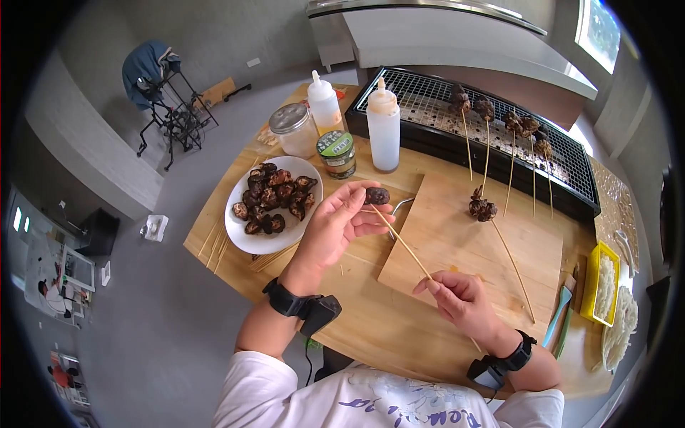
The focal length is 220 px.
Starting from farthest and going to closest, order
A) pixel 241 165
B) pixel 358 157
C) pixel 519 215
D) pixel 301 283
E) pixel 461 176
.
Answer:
pixel 241 165 > pixel 358 157 > pixel 461 176 > pixel 519 215 > pixel 301 283

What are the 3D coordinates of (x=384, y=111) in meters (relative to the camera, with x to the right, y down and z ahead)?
(0.057, -0.148, 0.274)

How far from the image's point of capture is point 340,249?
0.920 feet

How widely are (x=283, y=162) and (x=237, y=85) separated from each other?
255.5 cm

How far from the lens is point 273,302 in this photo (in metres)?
0.259

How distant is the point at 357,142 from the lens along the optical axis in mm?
435

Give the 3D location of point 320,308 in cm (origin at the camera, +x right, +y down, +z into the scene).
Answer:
(-2.8, 11.2, 25.6)

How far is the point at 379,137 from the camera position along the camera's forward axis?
0.333 m

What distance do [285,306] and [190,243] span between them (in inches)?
12.61

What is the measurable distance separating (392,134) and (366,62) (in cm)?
32.2

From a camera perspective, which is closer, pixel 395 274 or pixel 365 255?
pixel 395 274

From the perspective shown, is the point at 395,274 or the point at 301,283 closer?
the point at 301,283

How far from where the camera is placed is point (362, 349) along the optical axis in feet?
0.901

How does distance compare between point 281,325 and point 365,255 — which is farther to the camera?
point 365,255

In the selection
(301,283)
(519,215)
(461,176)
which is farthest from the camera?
(461,176)

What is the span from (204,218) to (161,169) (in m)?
2.192

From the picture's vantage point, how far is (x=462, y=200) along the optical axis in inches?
13.09

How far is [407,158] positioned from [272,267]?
0.323 metres

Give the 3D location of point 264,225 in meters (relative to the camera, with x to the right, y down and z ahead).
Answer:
(-0.143, 0.012, 0.383)

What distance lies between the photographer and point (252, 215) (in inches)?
15.56

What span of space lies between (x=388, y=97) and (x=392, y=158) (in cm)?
12.2

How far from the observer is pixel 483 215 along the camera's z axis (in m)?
0.285

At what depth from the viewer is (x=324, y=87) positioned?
0.312 metres
